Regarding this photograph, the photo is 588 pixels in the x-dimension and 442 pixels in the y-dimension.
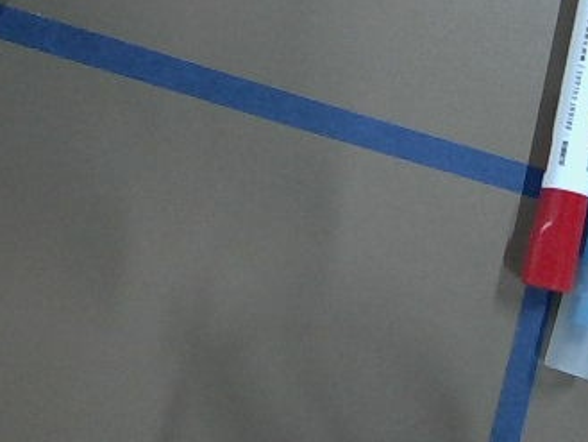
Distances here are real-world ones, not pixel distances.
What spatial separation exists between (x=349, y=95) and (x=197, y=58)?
4.8 centimetres

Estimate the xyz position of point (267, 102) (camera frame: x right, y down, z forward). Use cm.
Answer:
(-0.8, -3.6, 25.5)

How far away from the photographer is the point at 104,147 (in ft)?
0.820

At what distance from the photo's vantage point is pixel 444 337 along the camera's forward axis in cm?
26.1

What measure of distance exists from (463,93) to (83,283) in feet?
0.428

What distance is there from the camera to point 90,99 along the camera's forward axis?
0.819ft

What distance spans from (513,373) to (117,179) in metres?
0.136

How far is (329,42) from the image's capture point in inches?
10.15

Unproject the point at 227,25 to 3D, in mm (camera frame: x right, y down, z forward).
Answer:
(-20, -60, 254)

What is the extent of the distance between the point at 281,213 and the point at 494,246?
69 mm

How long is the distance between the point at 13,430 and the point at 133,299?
4.8cm

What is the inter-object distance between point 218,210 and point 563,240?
0.106m

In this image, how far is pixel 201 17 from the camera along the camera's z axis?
0.254 m

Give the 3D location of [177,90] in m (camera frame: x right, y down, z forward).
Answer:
(-0.035, -0.040, 0.252)

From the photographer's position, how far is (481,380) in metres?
0.262

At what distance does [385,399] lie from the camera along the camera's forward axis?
10.17 inches

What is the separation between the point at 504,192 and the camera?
264mm

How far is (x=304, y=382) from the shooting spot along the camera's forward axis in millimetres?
255
